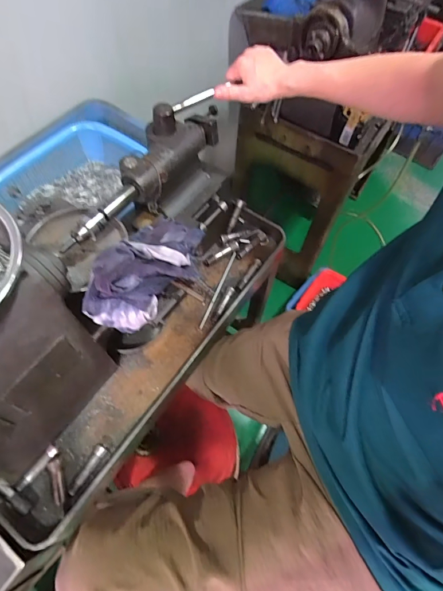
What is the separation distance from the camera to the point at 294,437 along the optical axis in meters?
0.43

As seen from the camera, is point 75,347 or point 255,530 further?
point 75,347

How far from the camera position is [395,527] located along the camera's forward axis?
32.7cm

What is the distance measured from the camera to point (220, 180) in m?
0.64

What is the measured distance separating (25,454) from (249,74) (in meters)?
0.65

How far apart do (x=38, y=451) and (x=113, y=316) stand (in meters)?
0.27

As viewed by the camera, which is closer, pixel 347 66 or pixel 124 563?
pixel 124 563

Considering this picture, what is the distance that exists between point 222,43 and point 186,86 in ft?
0.65

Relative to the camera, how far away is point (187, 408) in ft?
2.93

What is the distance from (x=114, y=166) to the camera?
0.78 metres

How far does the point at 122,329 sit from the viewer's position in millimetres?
440

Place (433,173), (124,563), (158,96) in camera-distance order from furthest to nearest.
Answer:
(433,173), (158,96), (124,563)

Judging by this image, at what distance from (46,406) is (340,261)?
4.840ft

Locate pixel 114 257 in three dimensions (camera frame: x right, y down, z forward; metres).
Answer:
(-0.133, -0.047, 0.419)

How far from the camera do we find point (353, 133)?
0.86 meters

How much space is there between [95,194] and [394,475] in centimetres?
69.9

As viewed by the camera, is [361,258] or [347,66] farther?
[361,258]

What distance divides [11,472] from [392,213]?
75.69 inches

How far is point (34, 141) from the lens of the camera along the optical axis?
25.71 inches

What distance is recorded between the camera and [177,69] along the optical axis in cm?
126.8

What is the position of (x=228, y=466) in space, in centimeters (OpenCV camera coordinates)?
(1.6, 41.5, 81.7)

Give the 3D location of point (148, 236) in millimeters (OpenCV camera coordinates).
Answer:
(-100, -80, 459)

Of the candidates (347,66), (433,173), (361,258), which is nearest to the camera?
(347,66)
